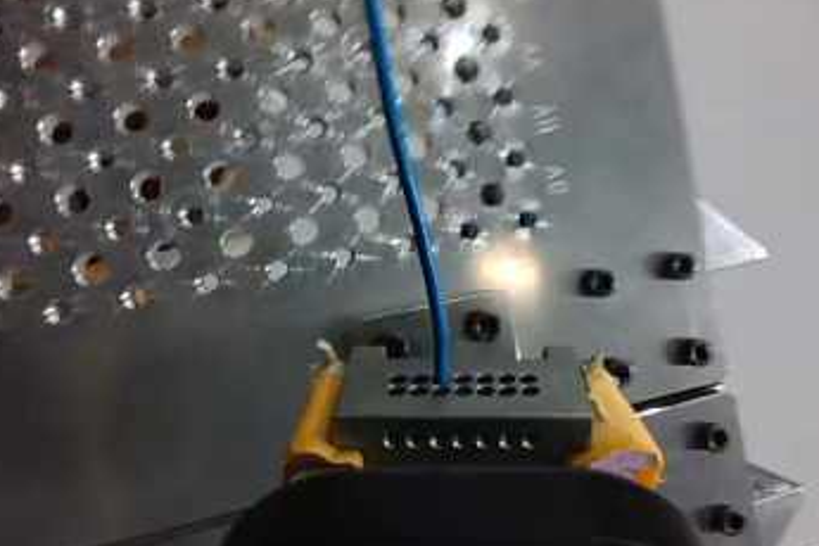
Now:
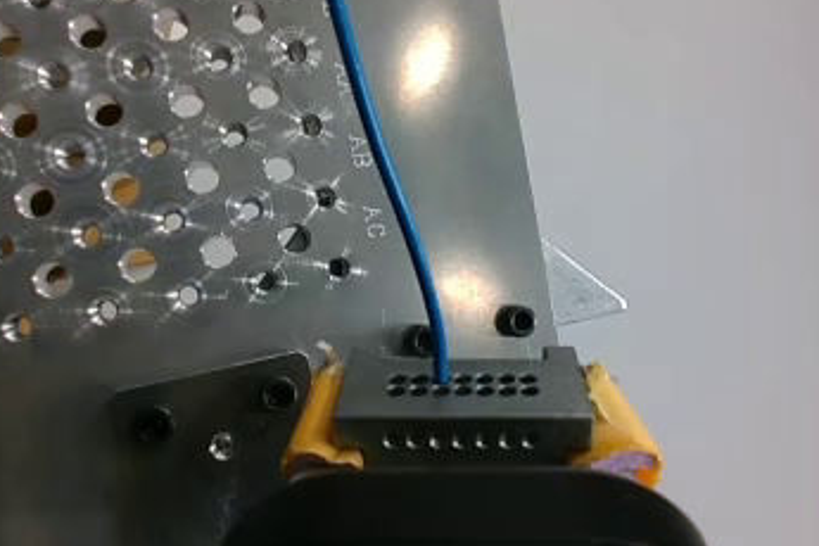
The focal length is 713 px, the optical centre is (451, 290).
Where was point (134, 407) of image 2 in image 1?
[369, 336]
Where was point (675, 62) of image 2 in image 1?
[807, 33]
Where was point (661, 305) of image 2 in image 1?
[792, 256]
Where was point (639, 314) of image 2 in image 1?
[773, 264]
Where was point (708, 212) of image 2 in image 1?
out of view
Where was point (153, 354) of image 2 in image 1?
[380, 293]
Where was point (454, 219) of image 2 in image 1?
[623, 177]
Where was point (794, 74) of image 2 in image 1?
out of view
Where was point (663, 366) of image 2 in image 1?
[793, 312]
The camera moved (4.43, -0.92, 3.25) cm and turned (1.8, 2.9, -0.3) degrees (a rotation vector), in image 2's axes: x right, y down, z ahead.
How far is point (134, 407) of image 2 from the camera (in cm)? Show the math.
Same point in image 1: (369, 336)
Lens distortion: small
Without the rotation = (369, 336) rotated by (-1.8, -2.9, 0.3) degrees = (332, 358)
Parallax in x = 332 - 134 = 198 px
Pixels from centre = 332 - 451 = -119 px
Depth = (focal length · move right - pixels from centre · move ahead) / parallax = (713 · 4.43 - (-119) · 3.25) / 198 = (3158.59 - (-386.75)) / 198 = 3545.34 / 198 = 17.9 cm
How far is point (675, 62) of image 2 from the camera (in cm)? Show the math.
Same point in image 1: (807, 33)
Lens distortion: small
Without the rotation = (807, 33) rotated by (-1.8, -2.9, 0.3) degrees = (761, 65)
Parallax in x = 761 - 675 = 86 px
Pixels from centre = 761 - 451 = 310 px
Depth = (focal length · move right - pixels from centre · move ahead) / parallax = (713 · 4.43 - 310 · 3.25) / 86 = (3158.59 - 1007.5) / 86 = 2151.09 / 86 = 25.0 cm
